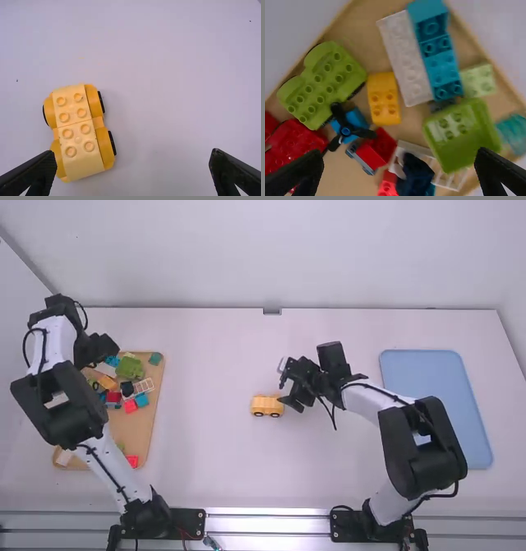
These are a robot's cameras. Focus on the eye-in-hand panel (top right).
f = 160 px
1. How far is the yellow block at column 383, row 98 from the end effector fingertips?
9.0 cm.
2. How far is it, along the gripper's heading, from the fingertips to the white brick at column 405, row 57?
10.4 cm.
